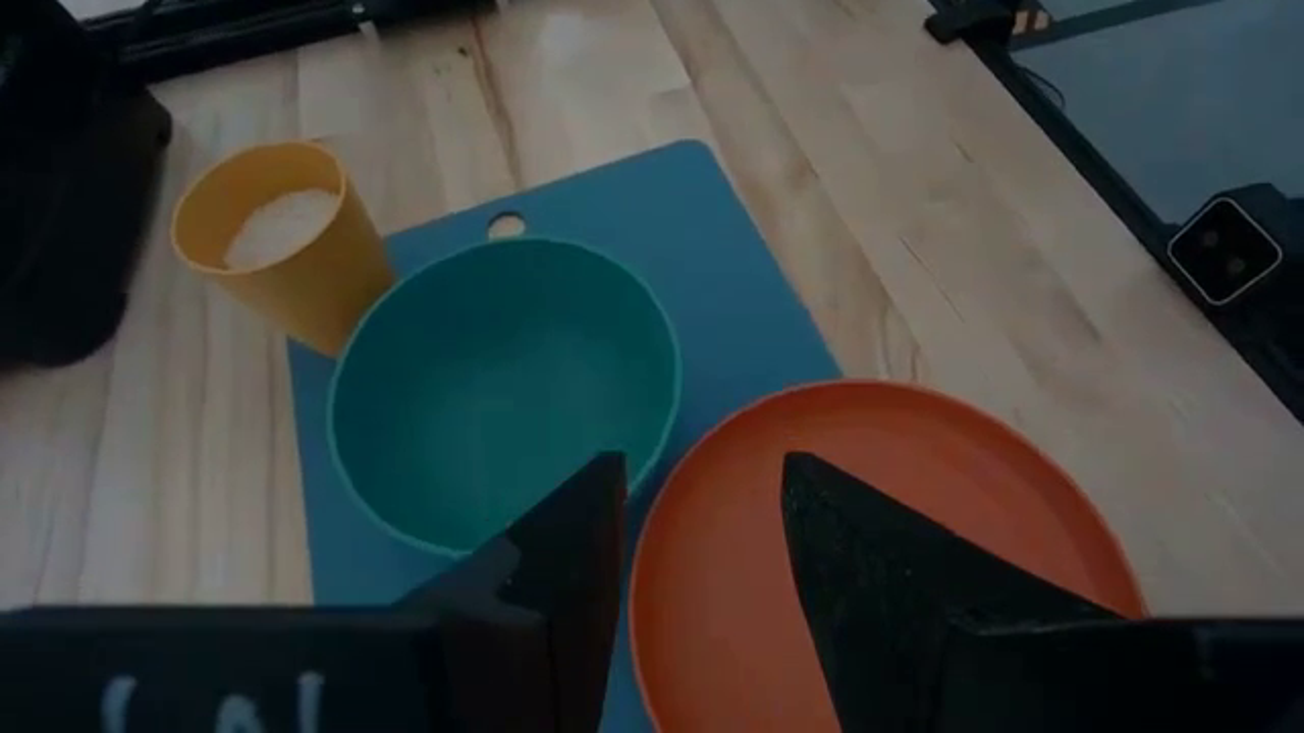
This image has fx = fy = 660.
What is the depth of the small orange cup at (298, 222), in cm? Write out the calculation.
Actual span: about 7.7 cm
Opposite edges: (245, 302), (339, 164)
Span in pixels = sqrt((339 - 245)^2 + (302 - 164)^2) = 167 px
Distance from the camera = focal length * actual span / span in pixels = 660 * 7.7 / 167 = 30.4 cm
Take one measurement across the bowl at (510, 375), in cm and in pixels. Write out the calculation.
Actual span: about 14.7 cm
Opposite edges: (333, 450), (669, 326)
Span in pixels = sqrt((669 - 333)^2 + (450 - 326)^2) = 358 px
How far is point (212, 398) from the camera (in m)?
0.37
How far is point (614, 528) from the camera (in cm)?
8.7
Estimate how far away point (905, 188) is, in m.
0.41
